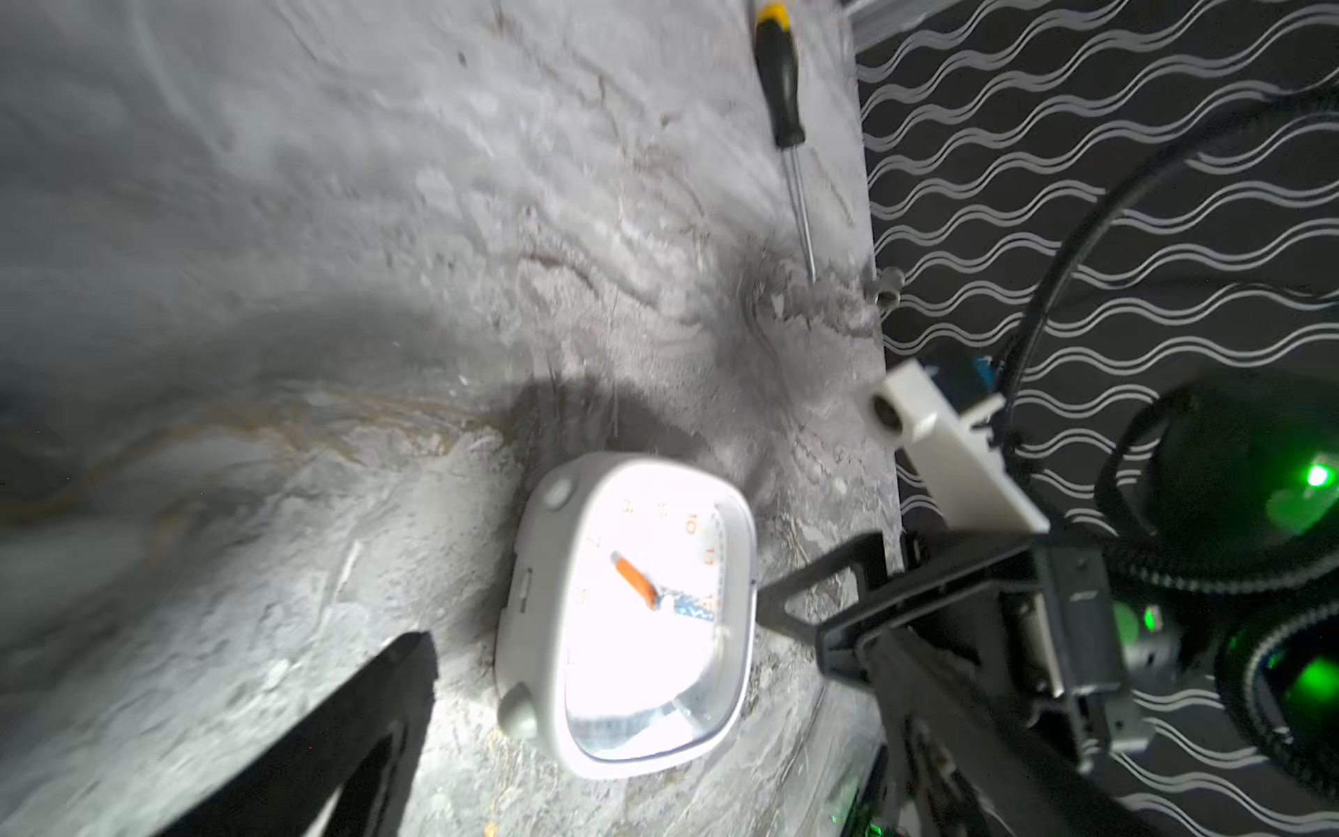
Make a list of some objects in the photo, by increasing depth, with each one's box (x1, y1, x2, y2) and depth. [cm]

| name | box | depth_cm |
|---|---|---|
| white alarm clock | [495, 453, 757, 778] | 15.3 |
| black yellow screwdriver | [754, 2, 817, 282] | 33.4 |

